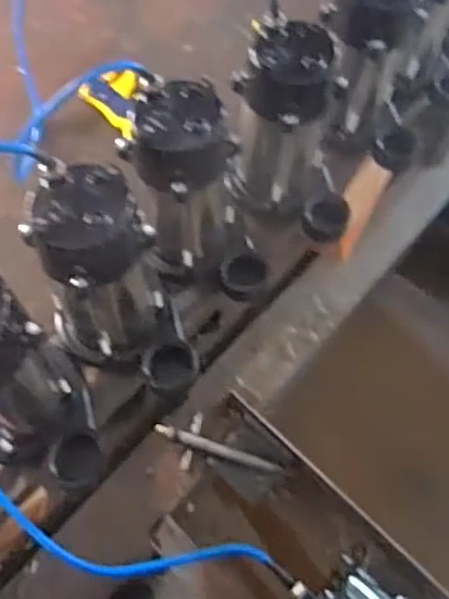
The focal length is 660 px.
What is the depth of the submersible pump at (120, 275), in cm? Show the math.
Opposite edges: (68, 164), (156, 391)
Actual size ≈ 22.5 cm
Apparent size = √((156 - 68)² + (391 - 164)²) = 243 px
Distance = focal length · actual size / apparent size = 660 · 22.5 / 243 = 61.1 cm
